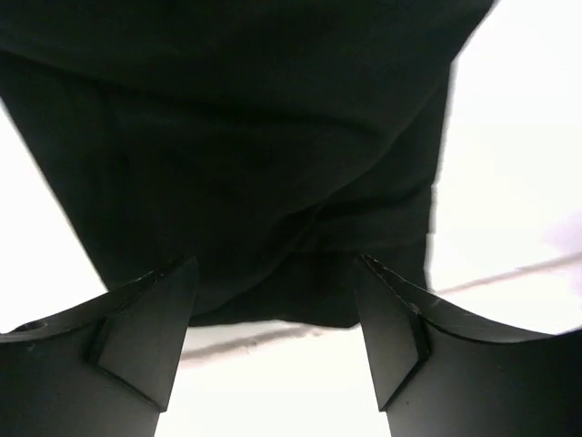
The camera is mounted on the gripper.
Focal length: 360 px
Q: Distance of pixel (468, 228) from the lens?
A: about 8.2 in
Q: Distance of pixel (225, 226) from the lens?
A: about 6.7 in
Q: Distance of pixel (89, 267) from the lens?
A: about 7.5 in
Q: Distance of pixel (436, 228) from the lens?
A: about 8.1 in
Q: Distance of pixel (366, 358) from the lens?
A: about 9.6 in
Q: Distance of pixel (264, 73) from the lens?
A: about 5.6 in
